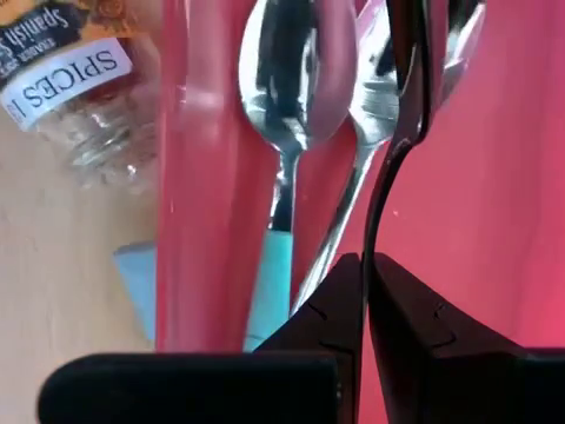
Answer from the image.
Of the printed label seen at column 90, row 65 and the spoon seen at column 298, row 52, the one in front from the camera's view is the printed label.
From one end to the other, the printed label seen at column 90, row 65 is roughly 0.03 m.
